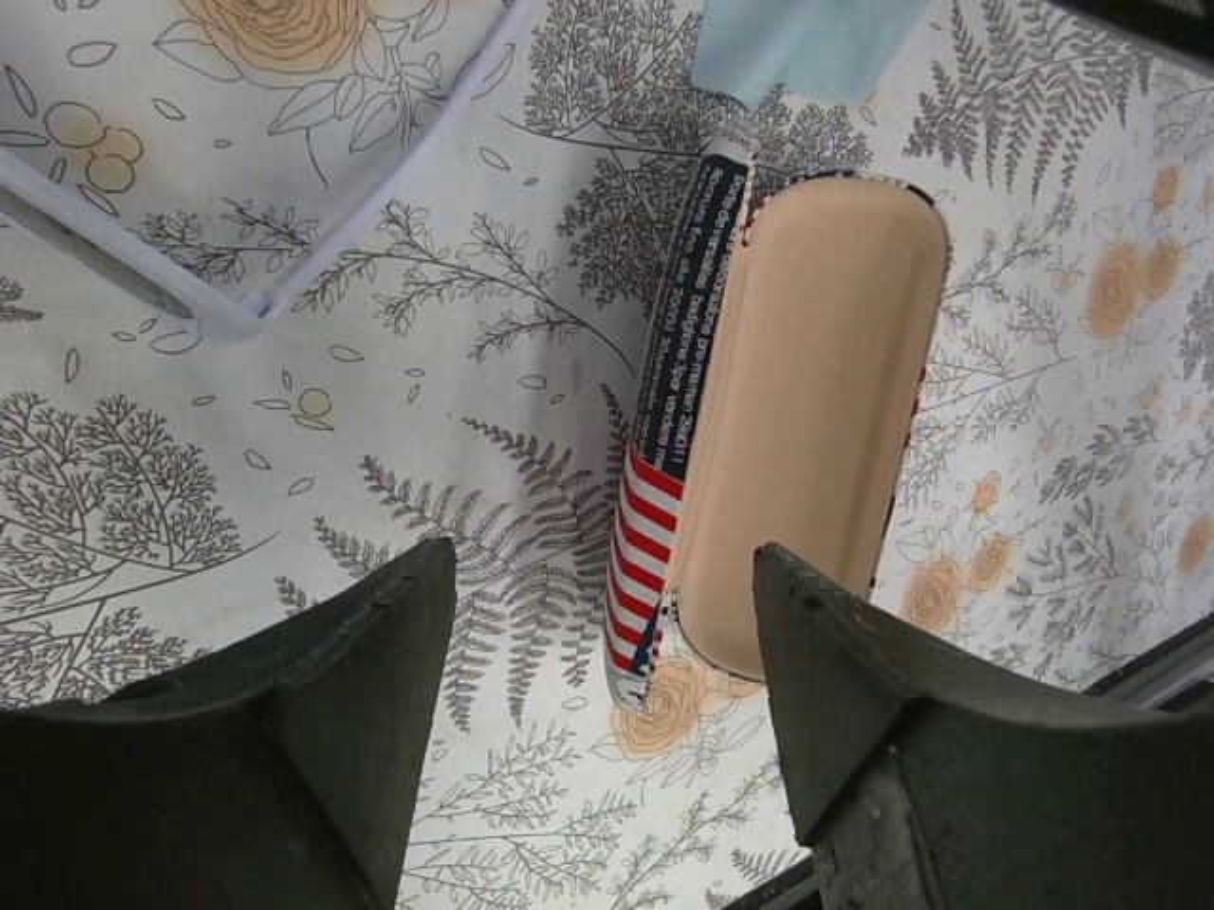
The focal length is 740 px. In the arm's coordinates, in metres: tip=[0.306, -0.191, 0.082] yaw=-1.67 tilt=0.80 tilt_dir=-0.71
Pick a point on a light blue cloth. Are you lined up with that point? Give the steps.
Light blue cloth: at (827, 48)
Where the gripper would land if lowered vertically: (475, 479)
Offset right in the image ≈ 0.117 m
Offset up in the image ≈ 0.126 m
Image right, in the arm's axes = (cos(yaw), sin(yaw)) = (cos(-1.67), sin(-1.67)) = (-0.099, -0.995)
Image up, in the arm's axes = (-sin(yaw), cos(yaw)) = (0.995, -0.099)
Move = offset right × image right + offset up × image up = 0.117 × (-0.099, -0.995) + 0.126 × (0.995, -0.099) = (0.114, -0.129) m
Goal = tip + move = (0.306, -0.191) + (0.114, -0.129) = (0.420, -0.320) m
Length of the move = √(0.114² + (-0.129)²) = 0.172 m
Lined up (within 0.02 m)? 0.172 ≥ 0.02, so no
